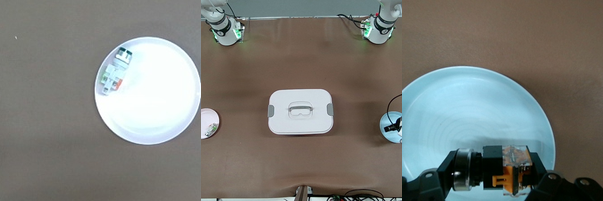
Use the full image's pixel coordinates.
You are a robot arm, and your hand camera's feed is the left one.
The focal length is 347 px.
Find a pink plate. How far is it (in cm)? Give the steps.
Pixel: (160, 112)
Edges: (148, 37), (148, 145)
Apparent size = 145 - 37 = 108 px
Actual size: about 18.7 cm
Depth = focal length * actual size / apparent size = 347 * 18.7 / 108 = 60.1 cm
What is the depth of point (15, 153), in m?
0.65
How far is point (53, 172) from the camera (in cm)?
64.9
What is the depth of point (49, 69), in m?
0.62
